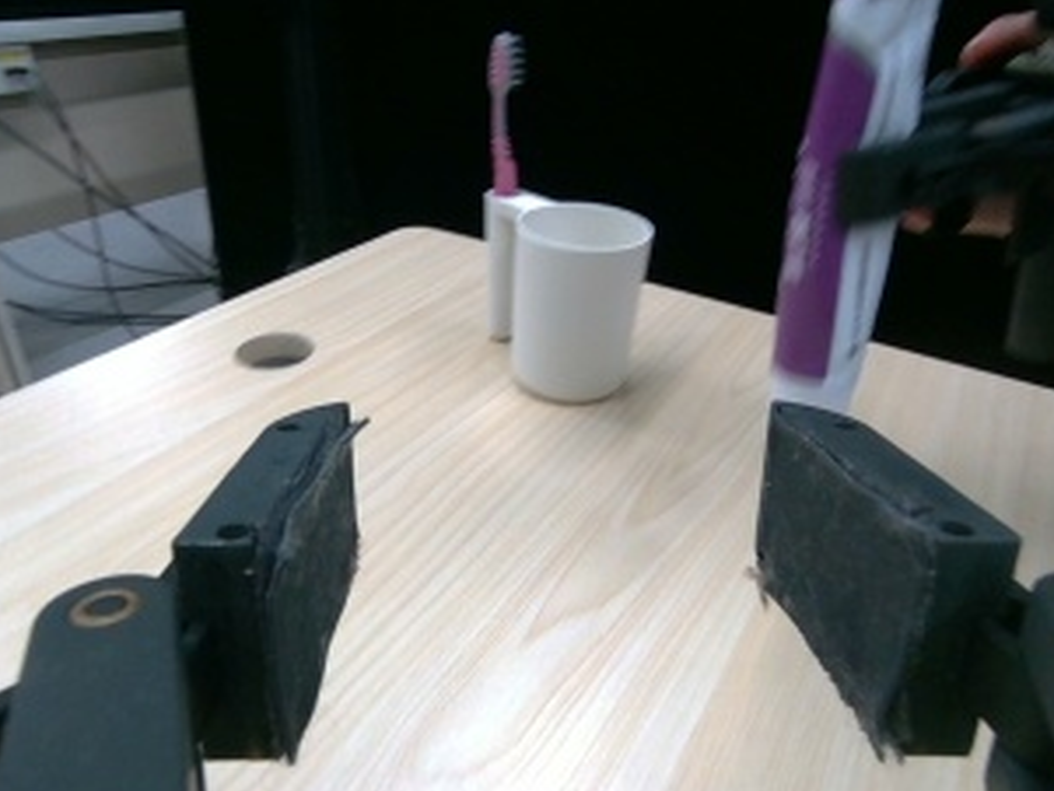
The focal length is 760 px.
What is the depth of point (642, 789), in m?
0.25
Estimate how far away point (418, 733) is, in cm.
26.0
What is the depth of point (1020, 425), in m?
0.45
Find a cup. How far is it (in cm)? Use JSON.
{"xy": [565, 292], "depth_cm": 39.9}
